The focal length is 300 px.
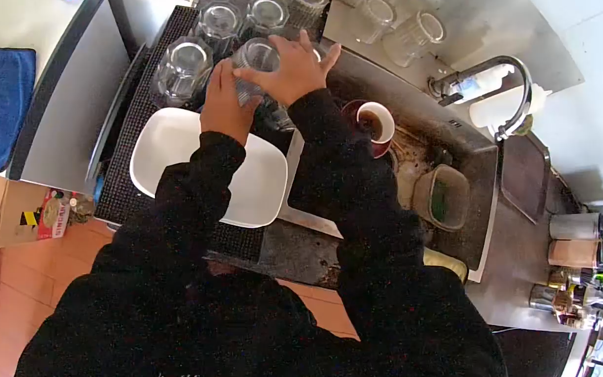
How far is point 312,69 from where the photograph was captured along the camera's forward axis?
373 millimetres

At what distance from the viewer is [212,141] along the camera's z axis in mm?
386

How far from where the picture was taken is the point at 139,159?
0.39 m

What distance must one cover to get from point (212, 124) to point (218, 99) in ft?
0.12

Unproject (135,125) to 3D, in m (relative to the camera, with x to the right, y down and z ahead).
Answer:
(-0.266, -0.108, 0.432)

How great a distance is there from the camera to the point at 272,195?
18.96 inches

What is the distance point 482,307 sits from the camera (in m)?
0.66

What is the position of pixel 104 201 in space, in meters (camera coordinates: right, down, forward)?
(-0.310, 0.019, 0.404)

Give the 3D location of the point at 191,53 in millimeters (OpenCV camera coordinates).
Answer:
(-153, -201, 391)

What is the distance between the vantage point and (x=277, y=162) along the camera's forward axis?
0.49 metres

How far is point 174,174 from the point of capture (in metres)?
0.37

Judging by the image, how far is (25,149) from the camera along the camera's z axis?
1.401ft

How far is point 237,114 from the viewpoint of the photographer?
394 mm
